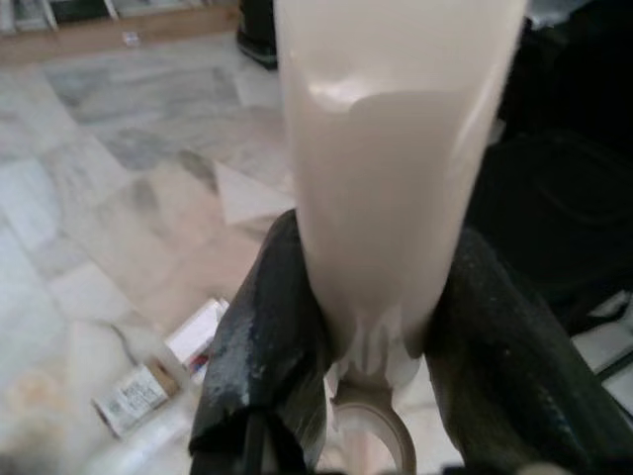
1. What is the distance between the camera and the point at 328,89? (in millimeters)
Looks like 67 mm.
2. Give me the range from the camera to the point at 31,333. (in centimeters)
83.7 cm.
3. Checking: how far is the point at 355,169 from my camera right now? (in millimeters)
73 mm, roughly.
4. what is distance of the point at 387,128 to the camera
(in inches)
Roughly 2.6 in from the viewpoint.
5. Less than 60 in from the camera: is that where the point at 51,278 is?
yes
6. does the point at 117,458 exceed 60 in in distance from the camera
no
